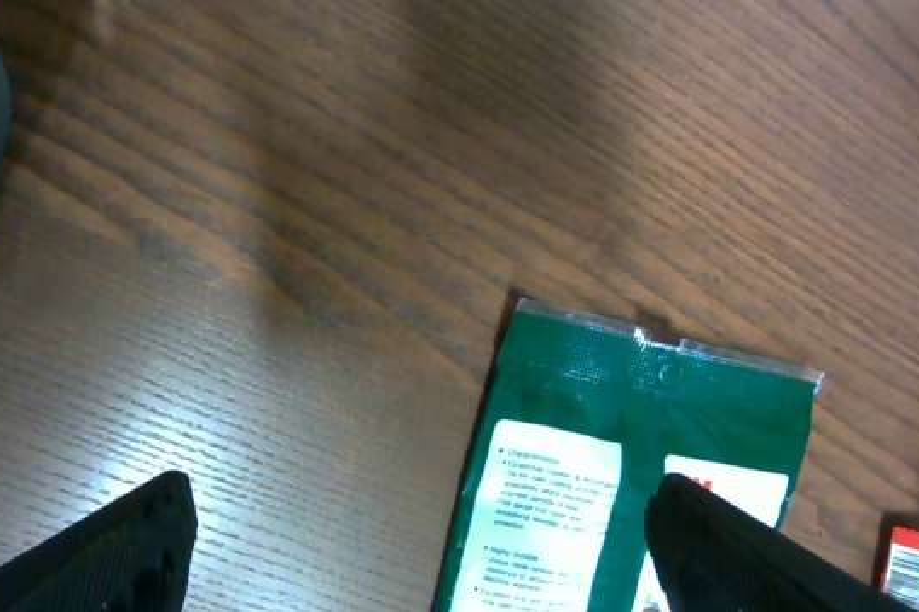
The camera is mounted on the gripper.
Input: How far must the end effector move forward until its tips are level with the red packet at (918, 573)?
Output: 4.1 in.
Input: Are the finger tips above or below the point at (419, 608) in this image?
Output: Above.
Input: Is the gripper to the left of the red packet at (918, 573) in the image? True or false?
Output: True.
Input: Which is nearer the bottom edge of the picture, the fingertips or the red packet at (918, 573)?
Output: The red packet at (918, 573).
